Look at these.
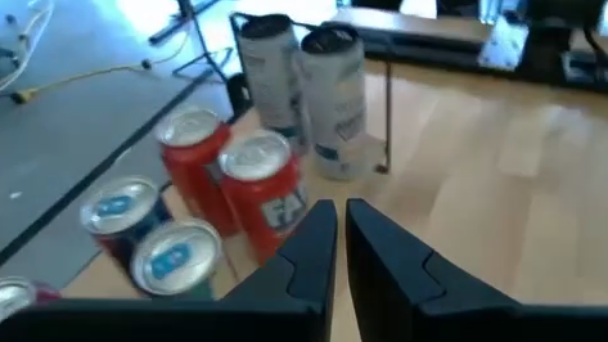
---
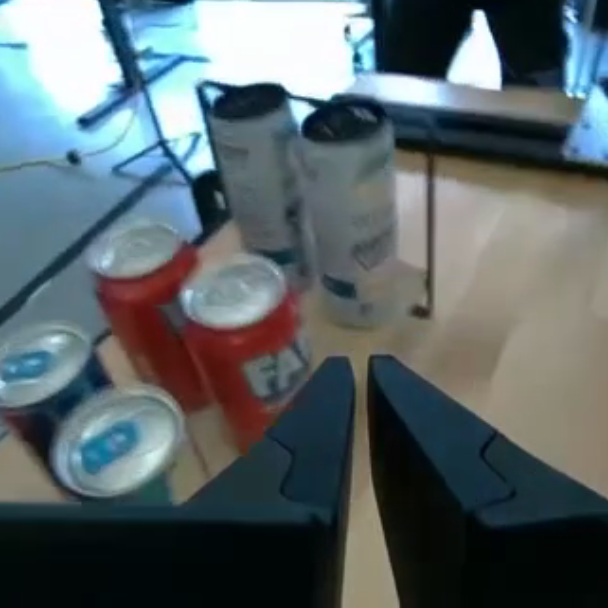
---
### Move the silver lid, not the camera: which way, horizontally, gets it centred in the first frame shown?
right

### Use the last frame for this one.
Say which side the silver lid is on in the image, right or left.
left

